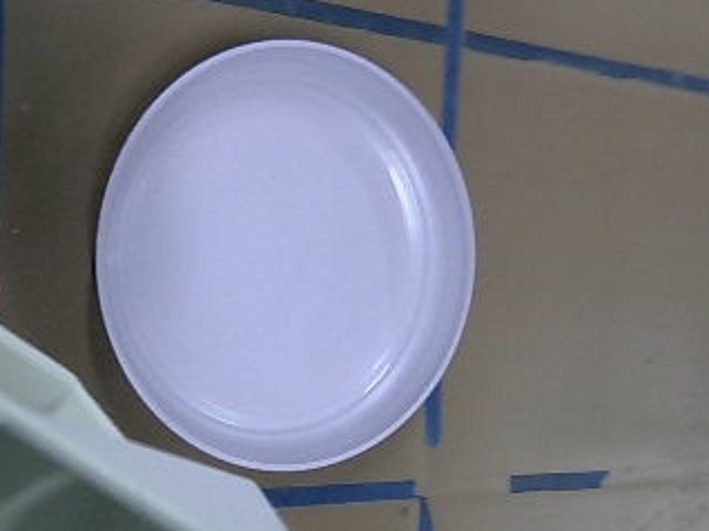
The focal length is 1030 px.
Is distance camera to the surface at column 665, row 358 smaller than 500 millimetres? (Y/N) N
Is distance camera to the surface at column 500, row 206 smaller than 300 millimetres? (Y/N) N
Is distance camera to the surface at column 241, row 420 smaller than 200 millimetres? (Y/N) N
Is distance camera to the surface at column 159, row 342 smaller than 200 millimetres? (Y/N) N
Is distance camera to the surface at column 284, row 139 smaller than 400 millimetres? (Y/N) N
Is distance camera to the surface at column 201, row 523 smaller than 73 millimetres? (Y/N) N
